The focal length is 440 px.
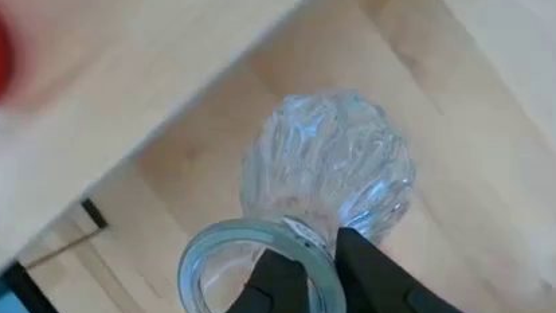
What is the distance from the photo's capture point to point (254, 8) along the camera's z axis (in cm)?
20.4

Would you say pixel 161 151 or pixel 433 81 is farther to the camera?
pixel 161 151

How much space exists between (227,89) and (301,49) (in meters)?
0.070

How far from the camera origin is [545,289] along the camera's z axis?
0.334 m

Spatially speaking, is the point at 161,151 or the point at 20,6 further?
the point at 161,151

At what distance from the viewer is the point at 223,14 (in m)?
0.209

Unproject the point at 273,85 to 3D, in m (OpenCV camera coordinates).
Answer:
(-0.004, -0.057, 0.360)

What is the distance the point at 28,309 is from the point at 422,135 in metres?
0.432

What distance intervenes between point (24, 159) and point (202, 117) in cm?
15.4

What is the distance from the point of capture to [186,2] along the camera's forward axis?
214 millimetres

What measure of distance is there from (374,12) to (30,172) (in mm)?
261

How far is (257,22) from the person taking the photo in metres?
0.203

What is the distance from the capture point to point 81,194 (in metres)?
0.246

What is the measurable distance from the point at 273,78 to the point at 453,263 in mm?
208

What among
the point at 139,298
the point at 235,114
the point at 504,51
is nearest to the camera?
the point at 504,51

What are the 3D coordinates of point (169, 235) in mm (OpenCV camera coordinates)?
(-102, 75, 403)

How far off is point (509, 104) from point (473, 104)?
2.5 cm

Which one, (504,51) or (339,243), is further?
(504,51)

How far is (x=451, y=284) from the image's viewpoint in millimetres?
348

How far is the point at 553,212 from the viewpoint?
1.066 ft

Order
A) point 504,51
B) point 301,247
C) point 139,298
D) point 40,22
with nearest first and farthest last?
1. point 301,247
2. point 40,22
3. point 504,51
4. point 139,298

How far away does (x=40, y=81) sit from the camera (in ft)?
0.787

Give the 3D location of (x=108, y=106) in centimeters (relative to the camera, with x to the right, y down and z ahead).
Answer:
(-9.1, -2.6, 23.4)
